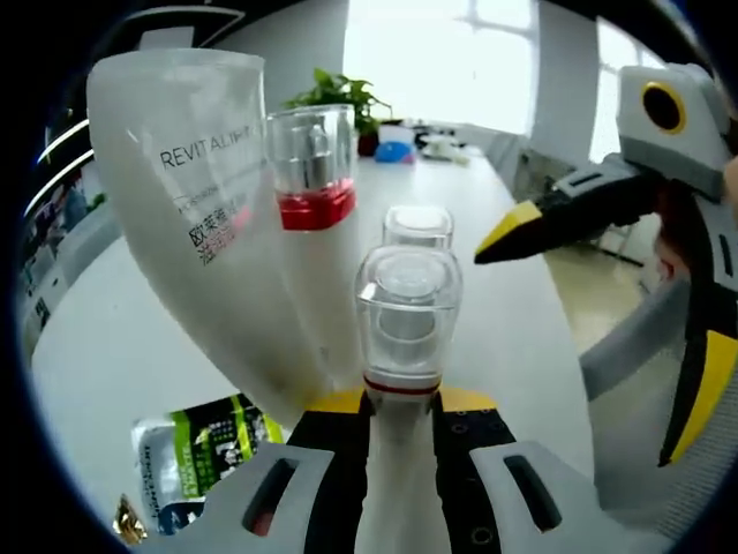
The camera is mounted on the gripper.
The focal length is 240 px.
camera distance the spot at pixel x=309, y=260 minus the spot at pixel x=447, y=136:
-92.2 cm
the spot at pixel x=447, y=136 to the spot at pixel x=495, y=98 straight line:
113.3 cm
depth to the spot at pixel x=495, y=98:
148.3 cm
